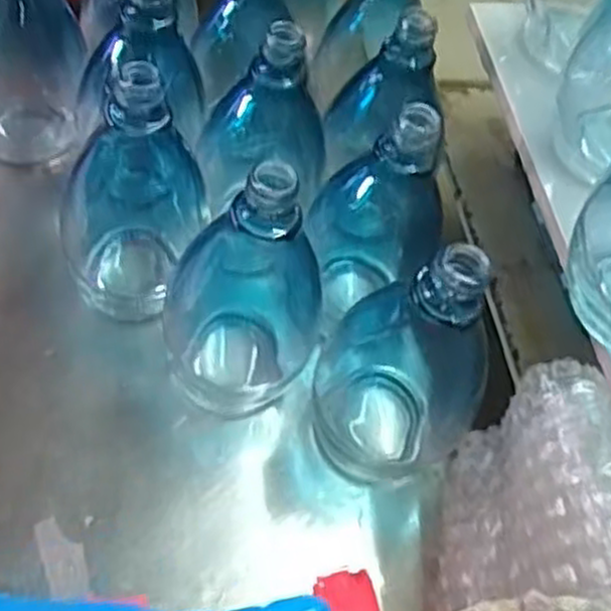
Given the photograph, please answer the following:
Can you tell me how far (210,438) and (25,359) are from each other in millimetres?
103

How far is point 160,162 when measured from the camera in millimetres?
426

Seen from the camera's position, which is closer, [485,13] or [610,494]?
[610,494]

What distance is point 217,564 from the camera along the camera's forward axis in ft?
1.220

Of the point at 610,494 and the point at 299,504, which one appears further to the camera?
the point at 299,504

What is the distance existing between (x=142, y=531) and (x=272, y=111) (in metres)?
0.236

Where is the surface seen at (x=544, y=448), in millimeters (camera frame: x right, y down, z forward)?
(85, 49, 294)

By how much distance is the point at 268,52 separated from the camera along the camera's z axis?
1.219 ft

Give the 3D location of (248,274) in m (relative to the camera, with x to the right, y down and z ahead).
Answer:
(-0.031, -0.018, 0.423)

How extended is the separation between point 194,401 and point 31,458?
0.264 feet

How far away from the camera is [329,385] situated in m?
0.428

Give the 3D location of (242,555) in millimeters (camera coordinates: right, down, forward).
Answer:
(-29, 109, 375)

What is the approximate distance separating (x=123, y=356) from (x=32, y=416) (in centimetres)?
5.3

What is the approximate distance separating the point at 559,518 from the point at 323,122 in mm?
268

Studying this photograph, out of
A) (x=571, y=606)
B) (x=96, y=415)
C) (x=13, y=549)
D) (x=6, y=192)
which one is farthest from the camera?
(x=6, y=192)

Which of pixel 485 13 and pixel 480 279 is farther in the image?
pixel 485 13

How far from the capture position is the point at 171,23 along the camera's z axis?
383mm

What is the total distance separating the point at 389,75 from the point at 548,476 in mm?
227

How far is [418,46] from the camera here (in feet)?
1.321

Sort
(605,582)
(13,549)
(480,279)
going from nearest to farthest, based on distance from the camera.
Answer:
(605,582), (480,279), (13,549)

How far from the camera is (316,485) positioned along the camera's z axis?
15.80 inches

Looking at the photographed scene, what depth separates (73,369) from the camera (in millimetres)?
415

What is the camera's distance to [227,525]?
0.382 metres
